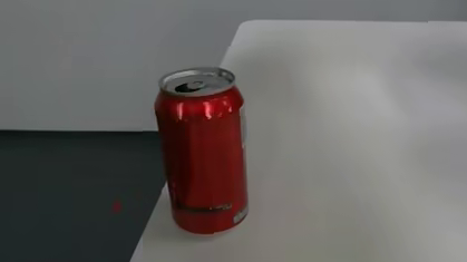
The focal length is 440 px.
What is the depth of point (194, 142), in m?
0.309
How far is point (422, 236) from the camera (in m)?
0.366
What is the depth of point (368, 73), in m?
0.683
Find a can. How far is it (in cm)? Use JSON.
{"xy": [201, 126], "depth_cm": 30.2}
